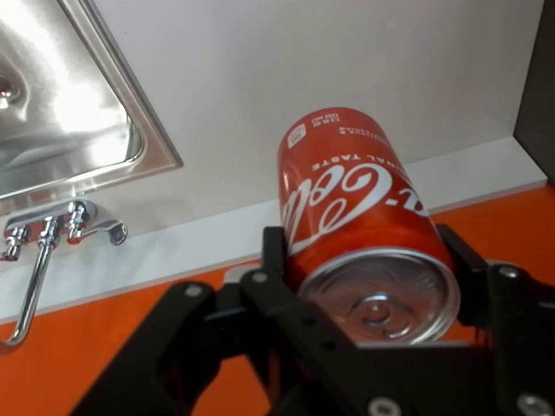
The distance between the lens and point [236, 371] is 58.1 centimetres.
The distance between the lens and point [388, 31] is 53.1 centimetres.
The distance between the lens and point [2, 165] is 68.0 centimetres.
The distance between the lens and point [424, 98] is 61.4 centimetres.
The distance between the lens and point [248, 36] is 51.1 centimetres.
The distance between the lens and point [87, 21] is 47.4 centimetres.
